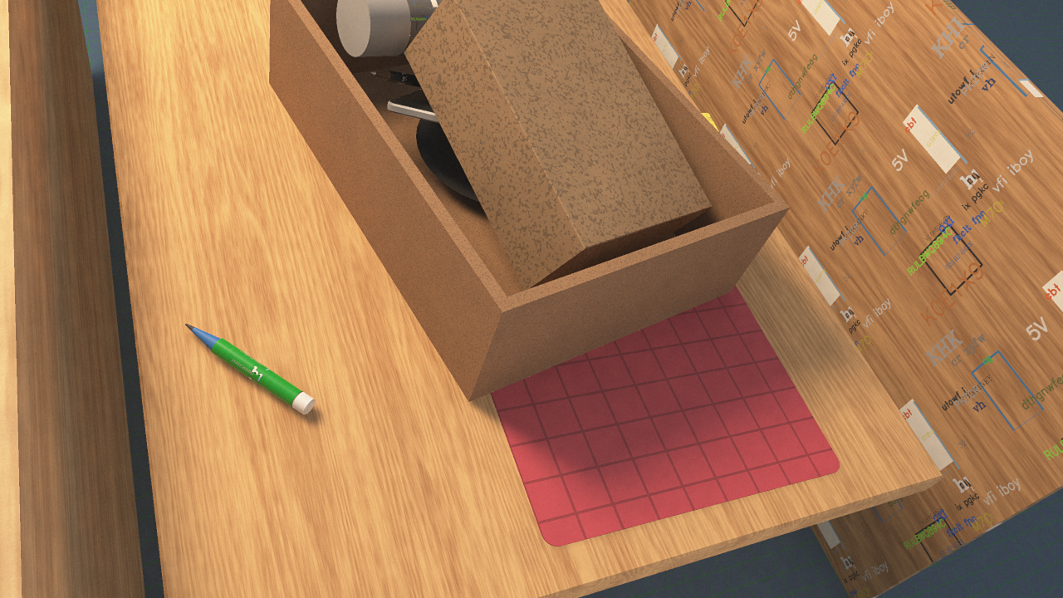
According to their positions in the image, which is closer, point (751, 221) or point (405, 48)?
point (751, 221)

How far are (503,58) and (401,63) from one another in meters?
0.253

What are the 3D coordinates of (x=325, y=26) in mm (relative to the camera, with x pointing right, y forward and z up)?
(-197, 794, 262)

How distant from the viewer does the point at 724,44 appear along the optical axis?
1.450 meters

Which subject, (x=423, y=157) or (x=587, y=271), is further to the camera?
(x=423, y=157)

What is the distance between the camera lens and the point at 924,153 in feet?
3.632

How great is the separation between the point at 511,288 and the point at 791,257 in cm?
31.7

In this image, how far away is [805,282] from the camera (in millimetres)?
843

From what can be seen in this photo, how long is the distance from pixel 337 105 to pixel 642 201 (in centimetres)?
26.9

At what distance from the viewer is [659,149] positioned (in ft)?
2.432

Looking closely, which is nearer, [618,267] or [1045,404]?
[618,267]

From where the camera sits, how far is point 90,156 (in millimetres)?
1244

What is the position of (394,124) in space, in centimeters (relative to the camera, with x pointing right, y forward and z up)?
(-13.7, 82.7, 17.4)

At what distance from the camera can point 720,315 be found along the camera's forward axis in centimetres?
78.4

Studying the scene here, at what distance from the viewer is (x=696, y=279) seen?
0.726m

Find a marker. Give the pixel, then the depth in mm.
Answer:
[256,371], 611 mm

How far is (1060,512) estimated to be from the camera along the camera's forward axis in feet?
5.144

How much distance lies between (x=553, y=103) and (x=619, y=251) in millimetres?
143
